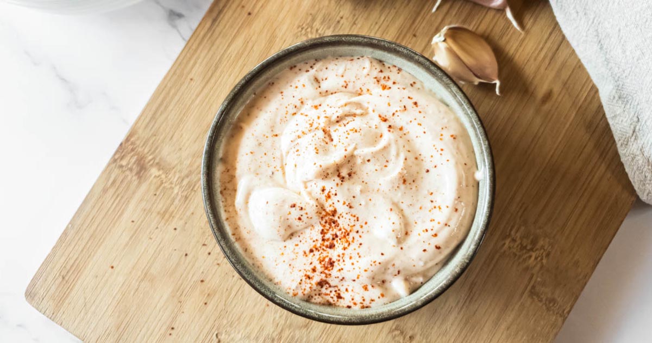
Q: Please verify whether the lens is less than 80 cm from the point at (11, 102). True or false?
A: true
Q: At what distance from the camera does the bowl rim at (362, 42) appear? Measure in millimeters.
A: about 324 mm
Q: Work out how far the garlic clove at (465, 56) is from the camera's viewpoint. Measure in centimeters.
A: about 34.9 cm
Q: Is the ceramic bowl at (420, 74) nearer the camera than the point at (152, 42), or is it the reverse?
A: the ceramic bowl at (420, 74)
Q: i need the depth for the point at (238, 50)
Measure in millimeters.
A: about 368 mm
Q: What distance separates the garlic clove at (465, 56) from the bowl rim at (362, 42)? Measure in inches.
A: about 2.0 in
